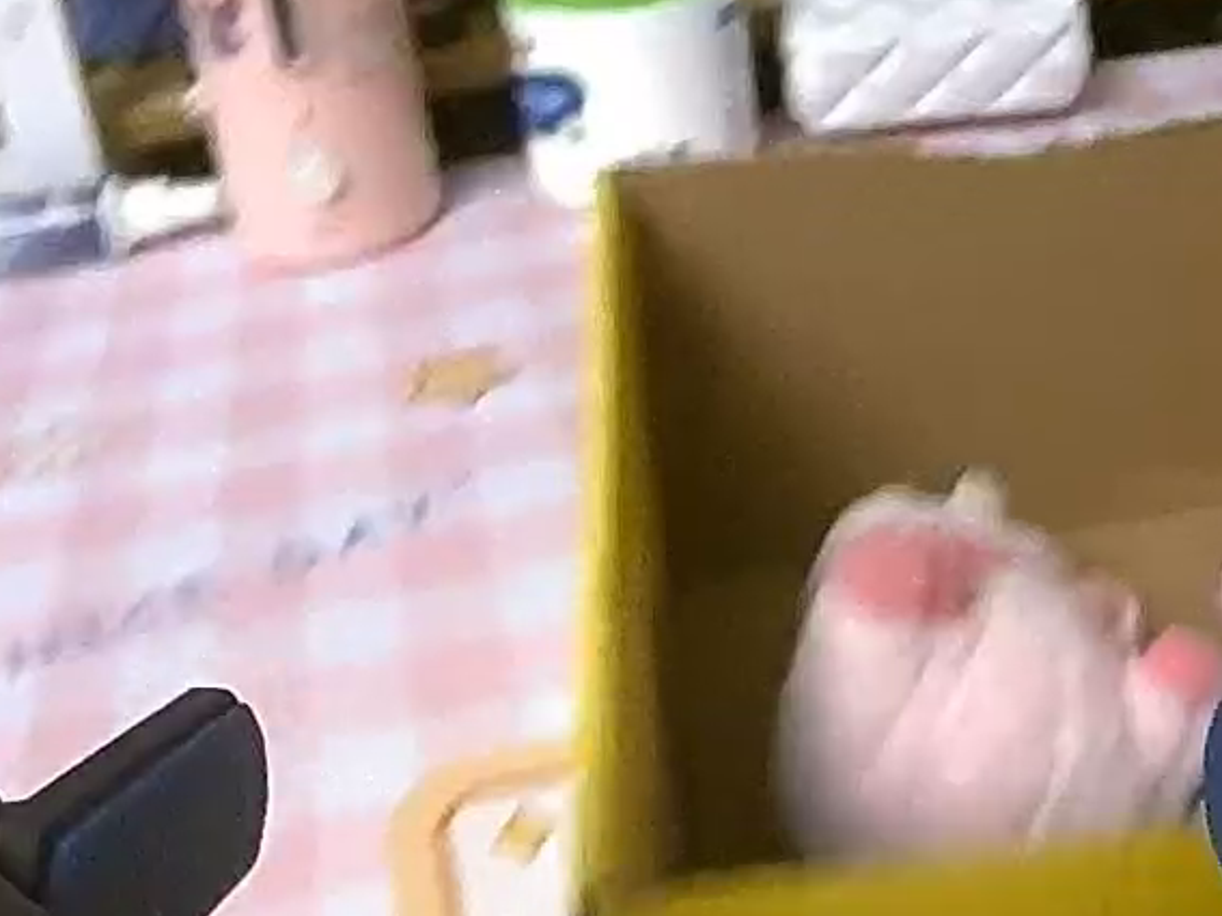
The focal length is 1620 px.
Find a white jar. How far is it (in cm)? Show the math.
Location: (621, 11)
Opposite edges: (516, 73), (745, 30)
Apparent size = sqrt((745 - 516)^2 + (73 - 30)^2) = 233 px
Physical size ≈ 8.8 cm
Distance from the camera = focal length * physical size / apparent size = 1620 * 8.8 / 233 = 61.2 cm
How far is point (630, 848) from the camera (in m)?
0.201
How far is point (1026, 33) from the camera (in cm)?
63.5
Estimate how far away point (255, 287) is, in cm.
60.2
